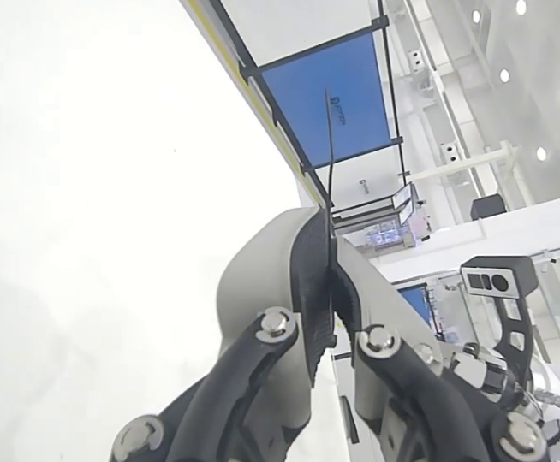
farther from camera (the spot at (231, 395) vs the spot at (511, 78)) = the spot at (511, 78)
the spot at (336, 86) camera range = 3.0 m
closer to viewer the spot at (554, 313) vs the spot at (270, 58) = the spot at (270, 58)
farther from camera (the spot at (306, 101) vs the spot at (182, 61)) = the spot at (306, 101)
